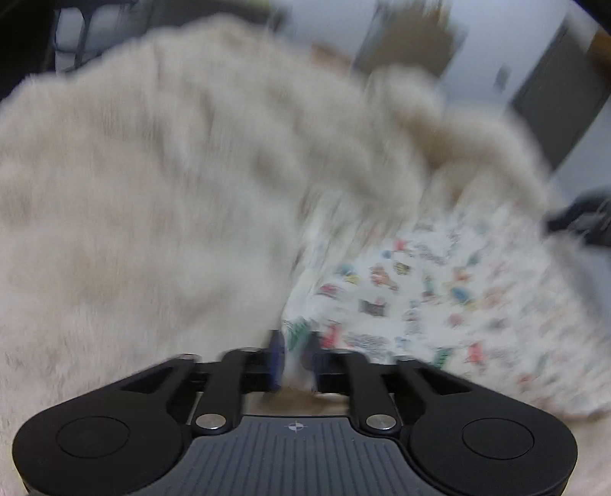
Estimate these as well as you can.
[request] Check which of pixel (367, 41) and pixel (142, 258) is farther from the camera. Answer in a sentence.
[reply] Comparing pixel (142, 258) and pixel (367, 41), the more distant object is pixel (367, 41).
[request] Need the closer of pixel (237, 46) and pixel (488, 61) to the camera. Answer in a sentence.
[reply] In the depth comparison of pixel (237, 46) and pixel (488, 61), the closer one is pixel (237, 46).
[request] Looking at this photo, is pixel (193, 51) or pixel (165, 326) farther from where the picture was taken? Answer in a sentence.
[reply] Of pixel (193, 51) and pixel (165, 326), the one with the larger depth is pixel (193, 51).
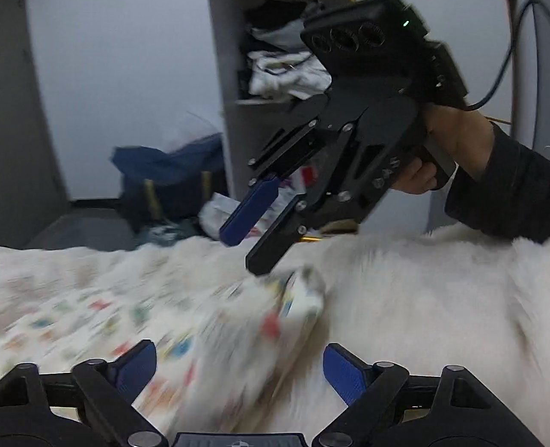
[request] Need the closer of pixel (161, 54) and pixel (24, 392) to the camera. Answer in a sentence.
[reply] In the depth comparison of pixel (161, 54) and pixel (24, 392), the closer one is pixel (24, 392).
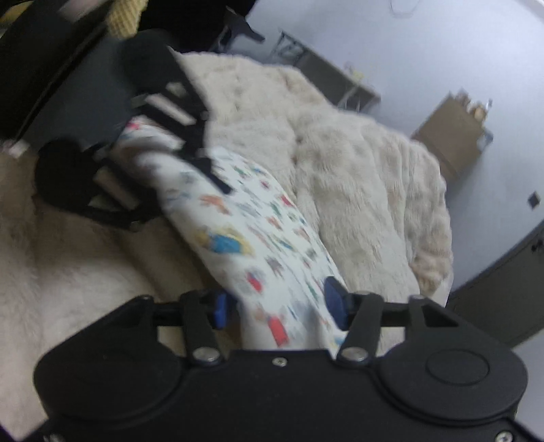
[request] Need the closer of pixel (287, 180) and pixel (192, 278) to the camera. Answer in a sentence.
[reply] In the depth comparison of pixel (287, 180) and pixel (192, 278), the closer one is pixel (192, 278).
